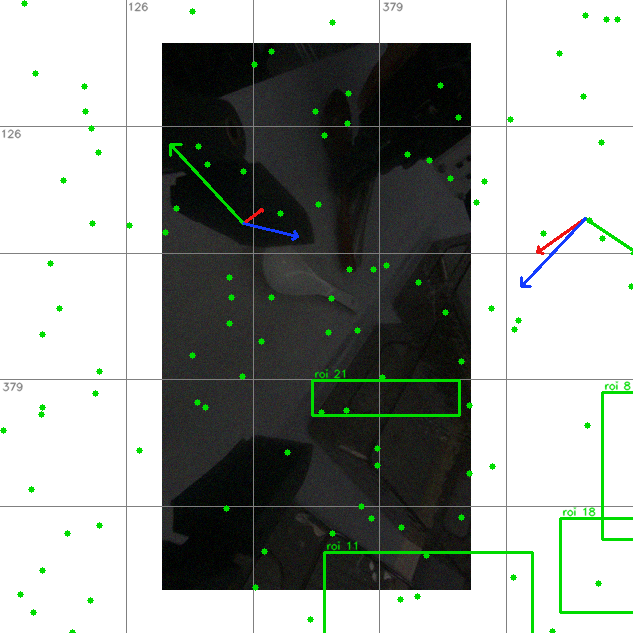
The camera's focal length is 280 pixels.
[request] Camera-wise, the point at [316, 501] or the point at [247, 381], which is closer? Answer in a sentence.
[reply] Of the point at [316, 501] and the point at [247, 381], the lower depth value goes to the point at [247, 381].
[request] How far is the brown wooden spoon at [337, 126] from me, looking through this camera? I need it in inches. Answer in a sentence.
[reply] The brown wooden spoon at [337, 126] is at a depth of 10.9 inches.
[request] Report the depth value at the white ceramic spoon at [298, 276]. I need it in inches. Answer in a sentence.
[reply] From the lens, the white ceramic spoon at [298, 276] is about 9.8 inches away.
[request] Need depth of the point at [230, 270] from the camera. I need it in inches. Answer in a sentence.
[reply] The point at [230, 270] appears at a camera distance of 8.7 inches.
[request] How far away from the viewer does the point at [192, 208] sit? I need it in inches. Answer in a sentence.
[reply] The point at [192, 208] has a depth from the camera of 2.8 inches.
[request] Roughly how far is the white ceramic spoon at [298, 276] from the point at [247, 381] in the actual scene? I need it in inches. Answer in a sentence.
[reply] Measured in 3D, the distance from the white ceramic spoon at [298, 276] to the point at [247, 381] is 3.9 inches.
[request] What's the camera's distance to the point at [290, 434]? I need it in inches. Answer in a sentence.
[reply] The camera sees the point at [290, 434] at a depth of 10.0 inches.
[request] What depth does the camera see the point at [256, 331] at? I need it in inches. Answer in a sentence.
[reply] The point at [256, 331] is at a depth of 9.2 inches.
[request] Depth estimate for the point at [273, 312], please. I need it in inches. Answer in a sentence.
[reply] The range from the camera to the point at [273, 312] is 9.7 inches.
